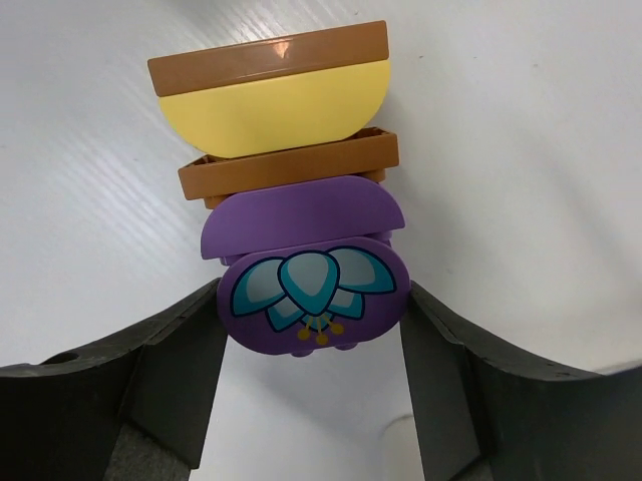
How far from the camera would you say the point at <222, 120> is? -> about 10.6 centimetres
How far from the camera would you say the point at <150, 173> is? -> about 17.1 centimetres
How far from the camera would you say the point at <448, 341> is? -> about 8.6 centimetres
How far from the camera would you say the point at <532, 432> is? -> about 5.5 centimetres
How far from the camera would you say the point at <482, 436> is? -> about 6.7 centimetres
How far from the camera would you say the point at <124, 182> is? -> about 17.2 centimetres
